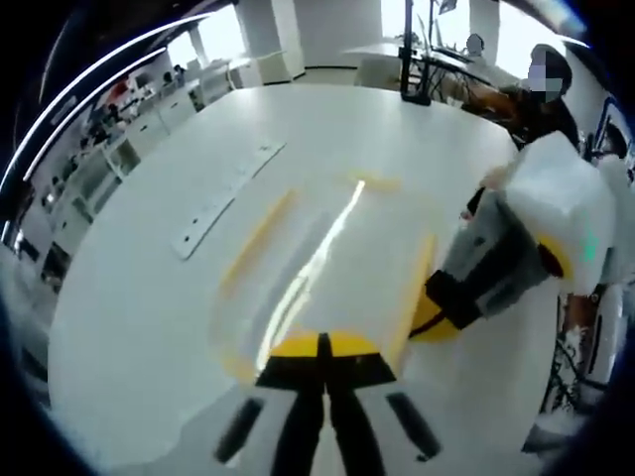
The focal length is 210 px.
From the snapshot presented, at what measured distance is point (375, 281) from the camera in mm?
222

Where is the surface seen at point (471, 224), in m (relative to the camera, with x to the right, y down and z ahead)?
(0.097, -0.009, 0.109)

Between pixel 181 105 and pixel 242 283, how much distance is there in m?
2.374

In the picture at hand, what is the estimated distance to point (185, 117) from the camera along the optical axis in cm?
161.1

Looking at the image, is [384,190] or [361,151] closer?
[384,190]

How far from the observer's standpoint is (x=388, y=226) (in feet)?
0.855

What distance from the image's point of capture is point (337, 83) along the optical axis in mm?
2881

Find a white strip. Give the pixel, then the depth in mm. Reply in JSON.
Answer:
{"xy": [223, 198], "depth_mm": 325}

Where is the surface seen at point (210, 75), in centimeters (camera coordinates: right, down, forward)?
(-129.2, -189.5, 162.3)

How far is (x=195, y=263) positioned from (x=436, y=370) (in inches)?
12.93

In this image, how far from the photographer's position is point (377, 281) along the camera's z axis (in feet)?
0.729

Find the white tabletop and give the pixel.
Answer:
(139, 297)

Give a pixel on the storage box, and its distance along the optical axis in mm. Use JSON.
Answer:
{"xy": [327, 268], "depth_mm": 237}

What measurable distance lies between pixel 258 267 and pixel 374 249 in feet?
0.467

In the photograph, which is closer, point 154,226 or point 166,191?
point 154,226

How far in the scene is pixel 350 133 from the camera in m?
0.398

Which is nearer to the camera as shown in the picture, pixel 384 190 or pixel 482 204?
pixel 482 204

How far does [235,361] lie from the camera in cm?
18.4

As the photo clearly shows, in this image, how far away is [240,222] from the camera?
29.0cm

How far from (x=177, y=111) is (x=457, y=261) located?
249.6 cm
